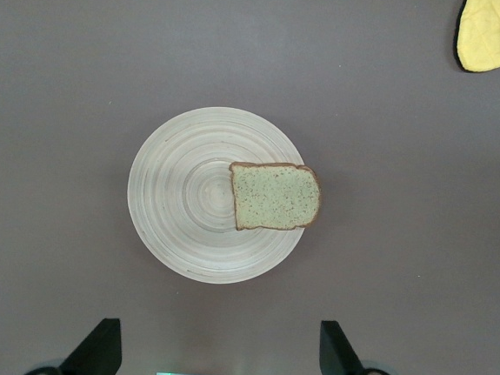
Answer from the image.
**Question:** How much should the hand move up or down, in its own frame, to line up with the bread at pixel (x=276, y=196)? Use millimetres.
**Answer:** The gripper should go 34 millimetres up.

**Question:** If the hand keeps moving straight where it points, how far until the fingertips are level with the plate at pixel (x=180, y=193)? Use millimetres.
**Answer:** Approximately 414 millimetres.

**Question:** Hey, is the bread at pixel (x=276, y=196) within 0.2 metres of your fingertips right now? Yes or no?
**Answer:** no

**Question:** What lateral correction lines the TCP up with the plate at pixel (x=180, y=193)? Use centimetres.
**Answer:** My estimate is 9.8 centimetres to the left.

